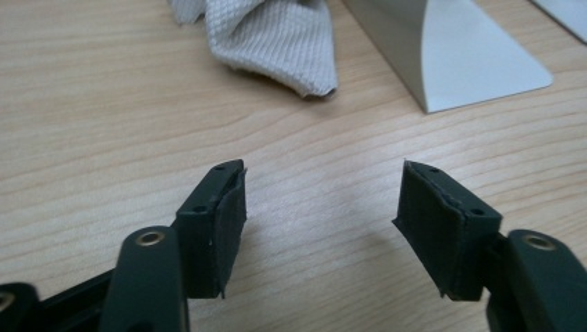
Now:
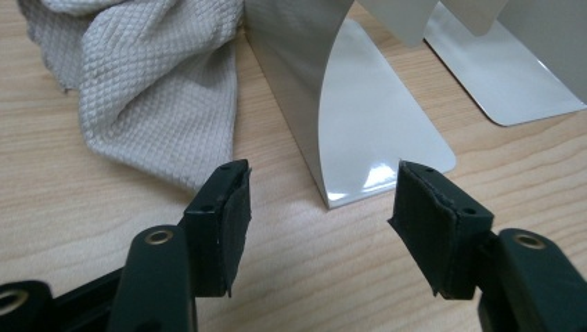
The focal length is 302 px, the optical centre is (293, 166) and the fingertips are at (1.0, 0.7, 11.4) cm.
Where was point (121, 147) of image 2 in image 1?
[241, 51]
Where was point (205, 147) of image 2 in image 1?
[313, 53]
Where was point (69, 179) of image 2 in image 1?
[193, 86]
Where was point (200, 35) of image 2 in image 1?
out of view
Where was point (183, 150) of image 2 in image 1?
[294, 54]
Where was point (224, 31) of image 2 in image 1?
out of view
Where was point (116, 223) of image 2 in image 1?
[235, 118]
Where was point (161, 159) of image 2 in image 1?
[277, 59]
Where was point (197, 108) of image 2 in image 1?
[300, 25]
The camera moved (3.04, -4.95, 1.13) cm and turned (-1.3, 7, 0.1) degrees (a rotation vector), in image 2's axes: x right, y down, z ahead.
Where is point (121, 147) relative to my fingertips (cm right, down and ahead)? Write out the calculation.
Match in image 1: (241, 51)
Lens distortion: small
Without the rotation = (241, 51) rotated by (1.3, -7, -0.1) degrees = (201, 40)
Parallax in y = 40 - 147 = -107 px
Pixels from centre = 40 - 166 = -126 px
Depth = (focal length × move down - pixels from centre × move ahead) / parallax = (302 × (-4.95) - (-126) × 1.13) / (-107) = (-1494.9 - (-142.38)) / (-107) = -1352.52 / (-107) = 12.6 cm
Right of the camera = (x - centre x) × depth / focal length = (121 - 293) × 12.6 / 302 = -7.2 cm
Down from the camera = (y - centre y) × depth / focal length = (147 - 166) × 12.6 / 302 = -0.8 cm
Offset = (right, down, depth) - fingertips = (-7.2, -0.8, 12.6) - (1.0, 0.7, 11.4) = (-8.2, -1.5, 1.2) cm
Between the fingers? no
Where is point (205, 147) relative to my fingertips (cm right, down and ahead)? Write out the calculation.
Match in image 1: (313, 53)
Lens distortion: small
Without the rotation = (313, 53) rotated by (1.3, -7, -0.1) degrees = (276, 45)
Parallax in y = 45 - 147 = -102 px
Pixels from centre = 45 - 166 = -121 px
Depth = (focal length × move down - pixels from centre × move ahead) / parallax = (302 × (-4.95) - (-121) × 1.13) / (-102) = (-1494.9 - (-136.73)) / (-102) = -1358.17 / (-102) = 13.3 cm
Right of the camera = (x - centre x) × depth / focal length = (205 - 293) × 13.3 / 302 = -3.9 cm
Down from the camera = (y - centre y) × depth / focal length = (147 - 166) × 13.3 / 302 = -0.8 cm
Offset = (right, down, depth) - fingertips = (-3.9, -0.8, 13.3) - (1.0, 0.7, 11.4) = (-4.9, -1.5, 1.9) cm
Between the fingers? no
